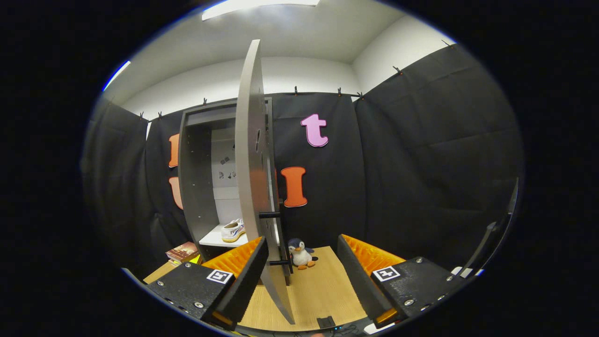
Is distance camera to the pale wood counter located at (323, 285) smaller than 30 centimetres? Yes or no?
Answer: No
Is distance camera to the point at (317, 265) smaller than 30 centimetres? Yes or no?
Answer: No
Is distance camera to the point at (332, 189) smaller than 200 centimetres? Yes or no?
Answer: Yes
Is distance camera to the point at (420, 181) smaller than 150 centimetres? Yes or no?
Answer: Yes
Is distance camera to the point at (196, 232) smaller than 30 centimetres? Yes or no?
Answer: No
